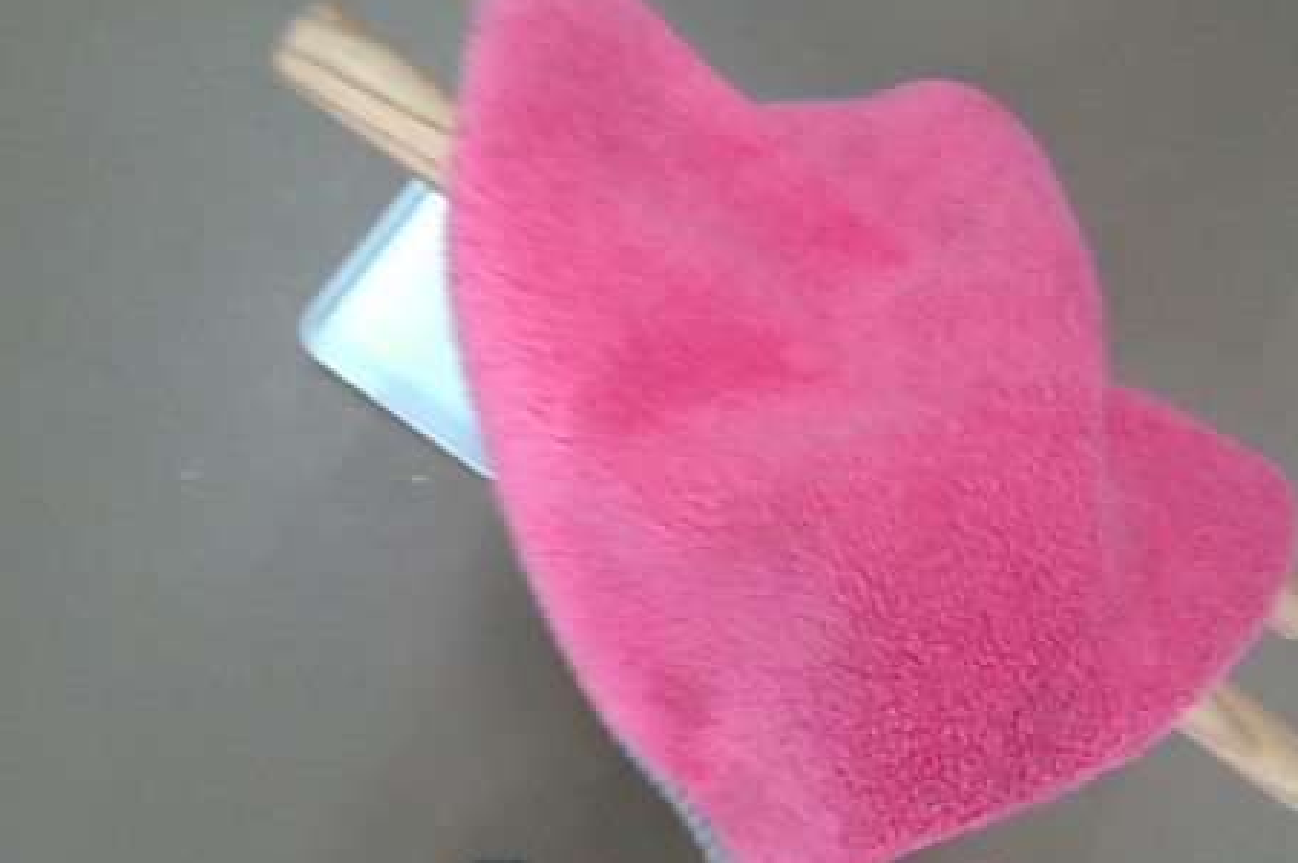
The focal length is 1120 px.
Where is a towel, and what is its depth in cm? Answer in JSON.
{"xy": [882, 573], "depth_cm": 16.3}
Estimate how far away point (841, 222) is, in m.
0.184
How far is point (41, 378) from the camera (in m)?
0.270
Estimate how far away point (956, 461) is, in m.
0.166
